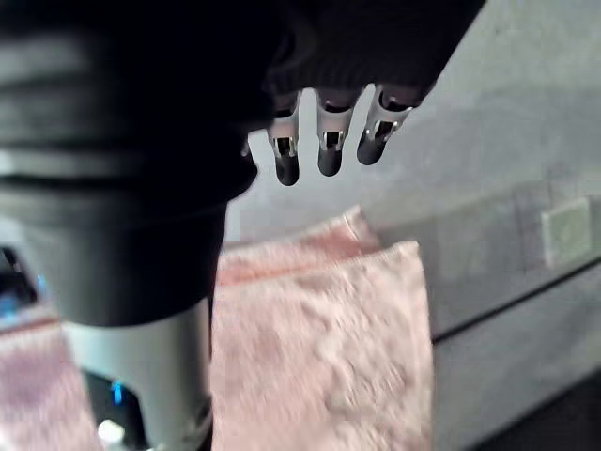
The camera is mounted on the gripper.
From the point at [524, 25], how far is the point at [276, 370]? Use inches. 20 inches.
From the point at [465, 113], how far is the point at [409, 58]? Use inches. 13 inches.
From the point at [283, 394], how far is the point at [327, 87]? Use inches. 12 inches.
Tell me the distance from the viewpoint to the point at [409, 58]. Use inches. 3 inches.
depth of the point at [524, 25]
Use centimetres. 34 centimetres.
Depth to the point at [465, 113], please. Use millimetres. 332 millimetres.
